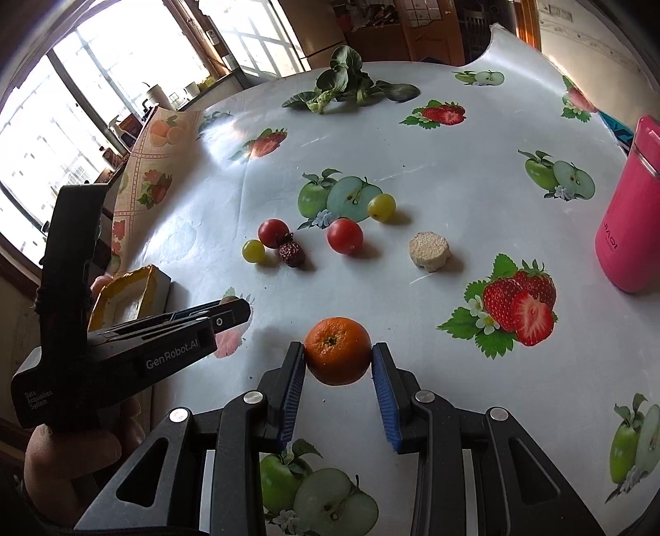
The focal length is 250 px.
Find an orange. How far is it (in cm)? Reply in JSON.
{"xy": [338, 345], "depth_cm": 11.5}
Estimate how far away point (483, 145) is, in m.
0.22
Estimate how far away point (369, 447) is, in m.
0.14
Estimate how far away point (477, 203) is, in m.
0.20
